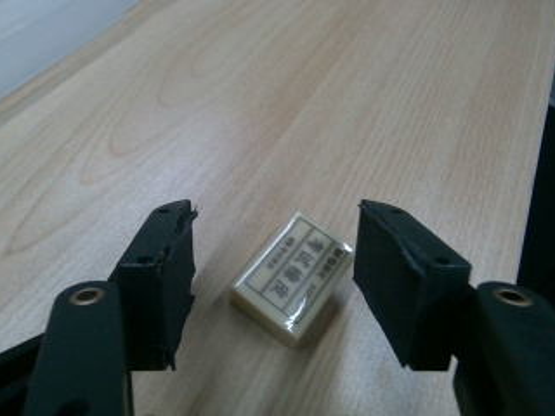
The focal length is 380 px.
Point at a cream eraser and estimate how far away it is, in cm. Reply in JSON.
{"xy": [283, 288], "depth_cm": 10.3}
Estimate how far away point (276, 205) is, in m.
0.130
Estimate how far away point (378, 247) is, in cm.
8.2
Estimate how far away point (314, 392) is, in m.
0.101
